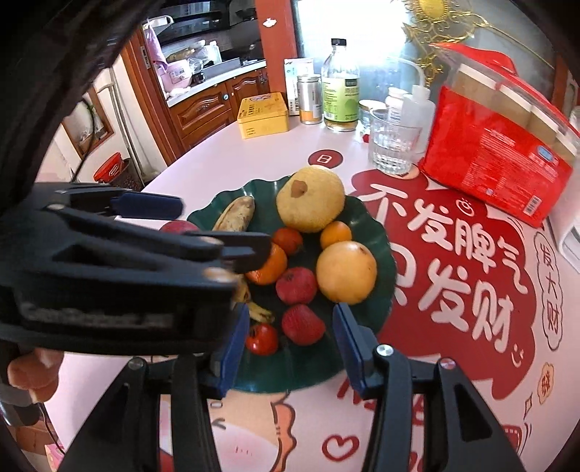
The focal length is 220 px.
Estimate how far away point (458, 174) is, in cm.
24.9
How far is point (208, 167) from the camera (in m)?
0.371
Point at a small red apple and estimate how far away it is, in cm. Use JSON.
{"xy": [297, 285], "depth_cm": 18.0}
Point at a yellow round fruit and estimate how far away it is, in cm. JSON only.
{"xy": [345, 266], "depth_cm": 16.8}
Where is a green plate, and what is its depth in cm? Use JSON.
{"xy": [294, 367], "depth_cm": 15.8}
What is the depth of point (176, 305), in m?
0.043
